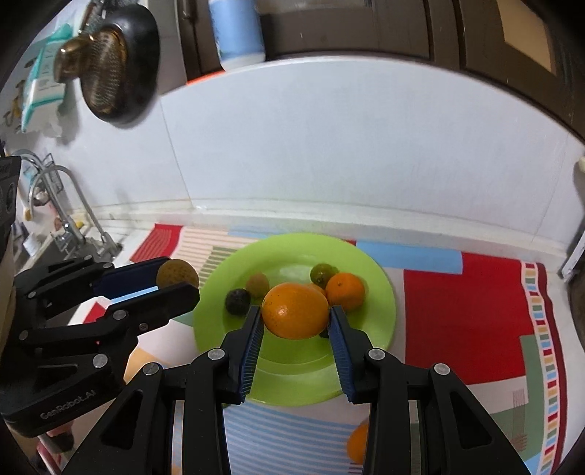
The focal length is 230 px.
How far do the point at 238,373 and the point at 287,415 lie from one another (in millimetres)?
139

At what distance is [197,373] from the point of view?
0.203 ft

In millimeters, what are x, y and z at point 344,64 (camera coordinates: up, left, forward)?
(190, -49, 166)

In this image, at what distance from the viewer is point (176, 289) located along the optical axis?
0.349 ft

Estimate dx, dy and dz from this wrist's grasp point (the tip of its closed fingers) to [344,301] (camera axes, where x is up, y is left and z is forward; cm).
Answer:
(-1.3, -4.7, 8.4)

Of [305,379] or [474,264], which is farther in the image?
[474,264]

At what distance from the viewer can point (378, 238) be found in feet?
0.94

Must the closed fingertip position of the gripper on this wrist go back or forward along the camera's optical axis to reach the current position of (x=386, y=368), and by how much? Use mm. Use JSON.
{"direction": "back", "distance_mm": 64}

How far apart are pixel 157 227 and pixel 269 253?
0.26 metres

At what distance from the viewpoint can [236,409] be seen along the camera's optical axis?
167 millimetres

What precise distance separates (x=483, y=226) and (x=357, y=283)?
21.6 cm

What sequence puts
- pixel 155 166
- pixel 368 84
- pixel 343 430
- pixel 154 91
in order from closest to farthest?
pixel 343 430 → pixel 368 84 → pixel 154 91 → pixel 155 166

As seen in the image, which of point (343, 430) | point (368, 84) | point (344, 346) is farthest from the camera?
point (368, 84)

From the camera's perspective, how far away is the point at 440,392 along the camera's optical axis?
1.99 inches

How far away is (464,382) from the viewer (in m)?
0.15

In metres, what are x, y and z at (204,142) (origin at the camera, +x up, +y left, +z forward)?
(0.151, 0.126, 0.268)

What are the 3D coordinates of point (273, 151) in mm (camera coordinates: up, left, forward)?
(124, 27, 259)

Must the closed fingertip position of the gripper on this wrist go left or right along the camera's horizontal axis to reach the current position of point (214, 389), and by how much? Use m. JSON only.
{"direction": "left", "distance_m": 0.027}

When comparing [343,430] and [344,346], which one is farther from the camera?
[343,430]

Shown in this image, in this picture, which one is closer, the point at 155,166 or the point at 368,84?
the point at 368,84

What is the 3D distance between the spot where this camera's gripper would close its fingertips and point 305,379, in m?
0.09

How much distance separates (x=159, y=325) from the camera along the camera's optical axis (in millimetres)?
94

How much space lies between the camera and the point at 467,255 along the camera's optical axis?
25.0 cm

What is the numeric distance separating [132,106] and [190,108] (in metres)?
0.11

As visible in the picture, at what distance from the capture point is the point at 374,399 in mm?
61

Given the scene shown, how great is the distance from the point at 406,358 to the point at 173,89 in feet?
1.53

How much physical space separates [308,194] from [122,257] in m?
0.38
